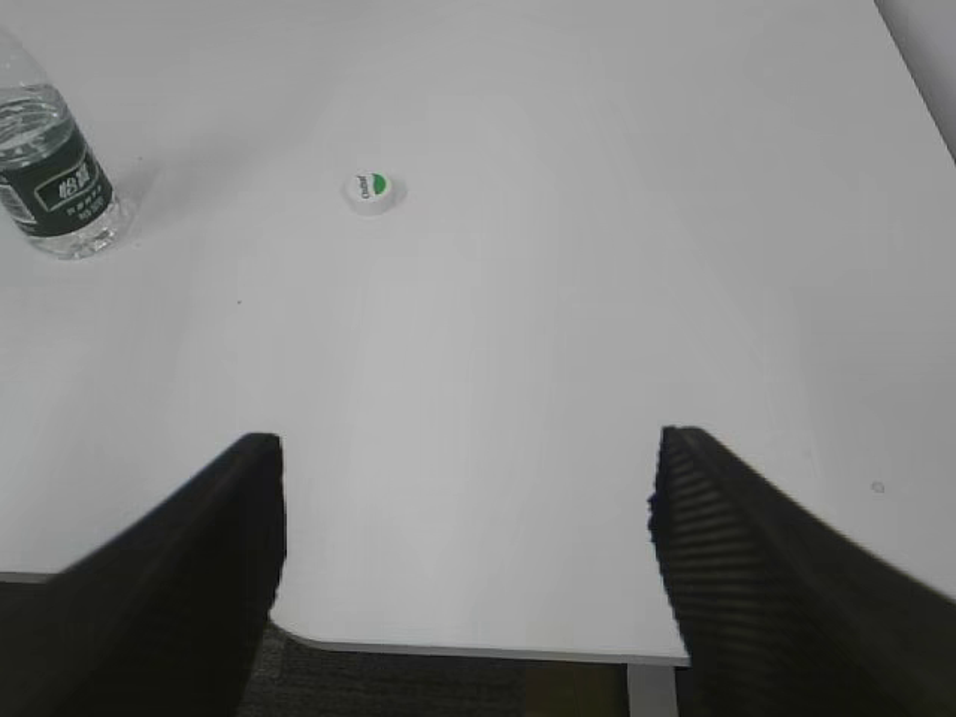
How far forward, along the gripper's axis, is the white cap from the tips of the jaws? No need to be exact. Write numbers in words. Thirty-six centimetres
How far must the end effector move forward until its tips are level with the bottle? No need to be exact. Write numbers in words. Thirty-one centimetres
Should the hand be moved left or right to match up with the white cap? Left
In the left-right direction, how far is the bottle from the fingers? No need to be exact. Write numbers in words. Twenty-two centimetres to the left
